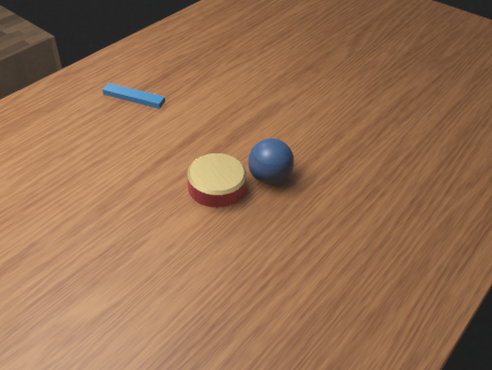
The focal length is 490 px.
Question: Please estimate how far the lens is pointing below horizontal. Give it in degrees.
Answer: 45

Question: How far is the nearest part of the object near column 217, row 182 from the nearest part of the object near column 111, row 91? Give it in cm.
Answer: 17.2

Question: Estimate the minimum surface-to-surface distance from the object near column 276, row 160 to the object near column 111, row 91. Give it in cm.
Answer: 21.1

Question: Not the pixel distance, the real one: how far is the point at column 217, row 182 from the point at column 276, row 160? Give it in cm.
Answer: 8.7

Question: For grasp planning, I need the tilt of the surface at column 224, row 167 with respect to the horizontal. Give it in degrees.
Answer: 0

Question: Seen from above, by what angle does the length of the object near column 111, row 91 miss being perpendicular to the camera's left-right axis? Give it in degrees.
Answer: 75

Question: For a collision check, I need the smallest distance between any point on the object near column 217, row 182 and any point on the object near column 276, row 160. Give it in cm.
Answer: 0.7

